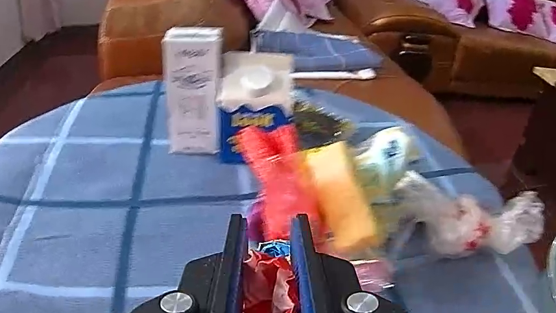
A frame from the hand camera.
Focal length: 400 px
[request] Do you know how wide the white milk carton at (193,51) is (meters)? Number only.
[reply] 0.053
